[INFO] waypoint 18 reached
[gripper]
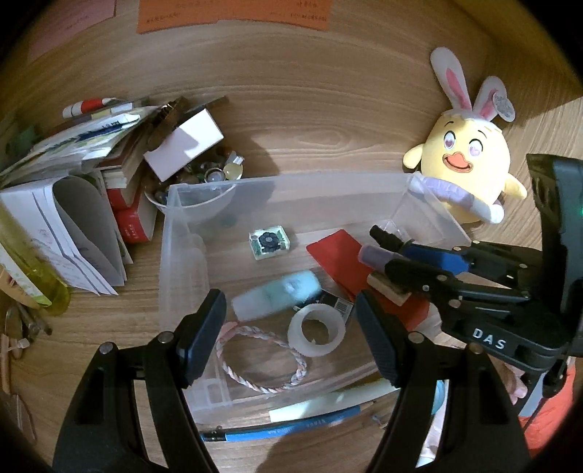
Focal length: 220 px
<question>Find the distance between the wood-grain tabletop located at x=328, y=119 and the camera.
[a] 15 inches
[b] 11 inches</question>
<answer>b</answer>
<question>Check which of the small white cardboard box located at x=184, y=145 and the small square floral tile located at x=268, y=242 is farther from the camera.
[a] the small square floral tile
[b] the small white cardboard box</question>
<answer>a</answer>
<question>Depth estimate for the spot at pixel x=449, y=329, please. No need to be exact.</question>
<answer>4 inches</answer>
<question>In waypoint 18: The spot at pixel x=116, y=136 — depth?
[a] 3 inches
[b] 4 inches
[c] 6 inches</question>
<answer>b</answer>
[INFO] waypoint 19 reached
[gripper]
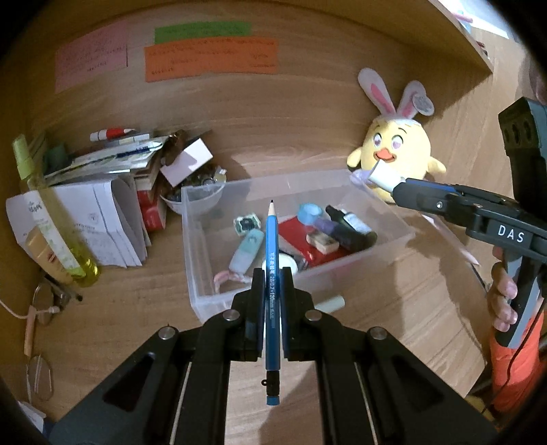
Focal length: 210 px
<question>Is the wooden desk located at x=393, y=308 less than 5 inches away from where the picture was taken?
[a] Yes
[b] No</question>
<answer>b</answer>
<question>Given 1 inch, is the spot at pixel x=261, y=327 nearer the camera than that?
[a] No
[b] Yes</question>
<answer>a</answer>
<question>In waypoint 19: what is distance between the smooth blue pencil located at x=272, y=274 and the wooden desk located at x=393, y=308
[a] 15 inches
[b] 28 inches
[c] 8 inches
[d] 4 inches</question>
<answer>c</answer>
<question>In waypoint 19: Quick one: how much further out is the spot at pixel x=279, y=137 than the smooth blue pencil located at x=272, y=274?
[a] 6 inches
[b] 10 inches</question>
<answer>b</answer>
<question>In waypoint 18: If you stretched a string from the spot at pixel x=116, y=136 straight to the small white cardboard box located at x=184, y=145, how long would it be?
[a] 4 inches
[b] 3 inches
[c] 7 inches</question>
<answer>b</answer>
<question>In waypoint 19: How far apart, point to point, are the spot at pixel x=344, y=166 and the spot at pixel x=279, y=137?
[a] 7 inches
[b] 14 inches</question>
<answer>a</answer>
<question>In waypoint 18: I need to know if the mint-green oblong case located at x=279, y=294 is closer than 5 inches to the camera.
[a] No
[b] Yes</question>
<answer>a</answer>
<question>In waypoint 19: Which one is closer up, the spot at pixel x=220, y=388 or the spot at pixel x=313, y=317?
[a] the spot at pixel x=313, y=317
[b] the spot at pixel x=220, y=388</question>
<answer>b</answer>
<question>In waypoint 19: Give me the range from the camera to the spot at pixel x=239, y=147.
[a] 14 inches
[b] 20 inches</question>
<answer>a</answer>
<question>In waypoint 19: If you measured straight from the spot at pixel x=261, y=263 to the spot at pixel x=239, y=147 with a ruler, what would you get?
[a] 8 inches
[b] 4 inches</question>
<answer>a</answer>
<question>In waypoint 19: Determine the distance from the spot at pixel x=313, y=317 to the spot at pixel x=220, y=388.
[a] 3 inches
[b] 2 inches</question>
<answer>b</answer>
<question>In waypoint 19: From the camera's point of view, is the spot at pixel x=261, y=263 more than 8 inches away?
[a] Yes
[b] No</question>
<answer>a</answer>
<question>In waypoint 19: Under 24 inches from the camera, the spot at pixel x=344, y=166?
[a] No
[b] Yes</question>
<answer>b</answer>
